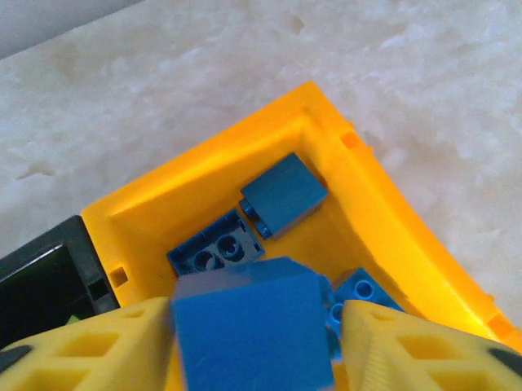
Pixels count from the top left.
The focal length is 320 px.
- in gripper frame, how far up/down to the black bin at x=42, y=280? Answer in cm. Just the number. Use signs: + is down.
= 3.0
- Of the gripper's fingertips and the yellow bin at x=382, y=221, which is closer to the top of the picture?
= the yellow bin at x=382, y=221
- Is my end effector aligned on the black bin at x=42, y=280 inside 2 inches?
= nope
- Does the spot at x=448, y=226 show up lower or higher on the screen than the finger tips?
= higher
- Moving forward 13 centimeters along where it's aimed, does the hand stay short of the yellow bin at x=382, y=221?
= nope
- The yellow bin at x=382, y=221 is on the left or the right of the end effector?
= right
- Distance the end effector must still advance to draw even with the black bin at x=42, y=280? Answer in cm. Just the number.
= 4.9
